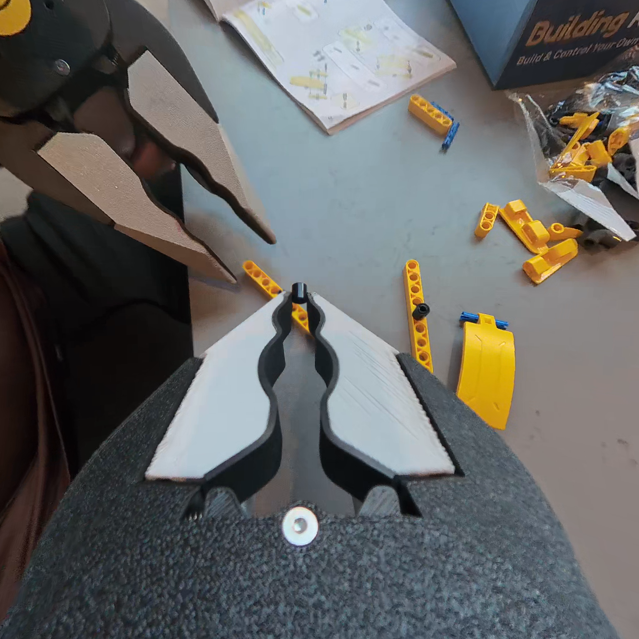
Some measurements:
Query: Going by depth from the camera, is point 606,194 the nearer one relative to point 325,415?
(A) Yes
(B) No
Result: B
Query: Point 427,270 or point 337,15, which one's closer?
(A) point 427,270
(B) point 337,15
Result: A
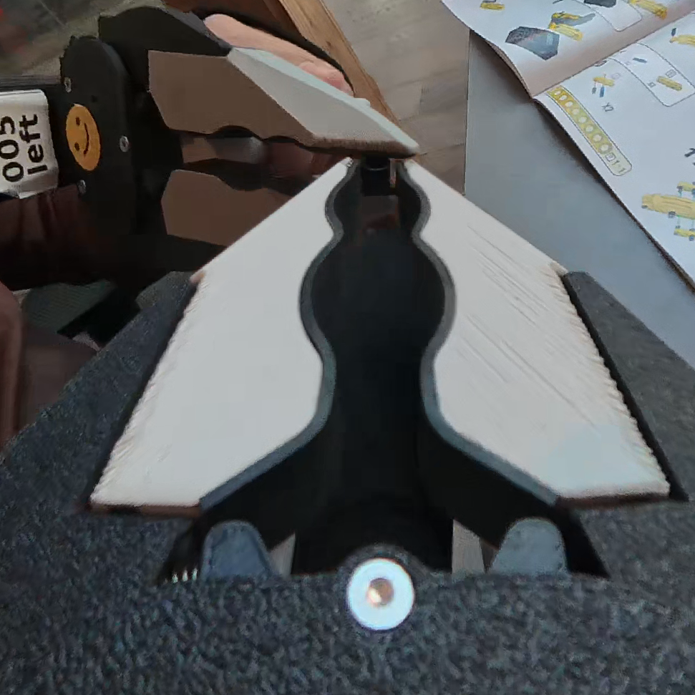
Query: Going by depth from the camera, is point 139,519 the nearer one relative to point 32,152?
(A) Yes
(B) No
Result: A
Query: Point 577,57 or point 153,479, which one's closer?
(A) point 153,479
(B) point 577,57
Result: A
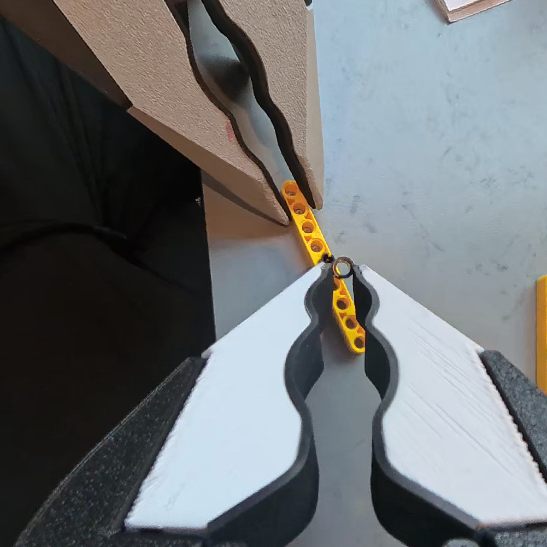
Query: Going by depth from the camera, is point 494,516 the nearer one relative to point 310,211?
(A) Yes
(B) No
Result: A
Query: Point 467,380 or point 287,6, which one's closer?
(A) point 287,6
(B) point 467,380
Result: B
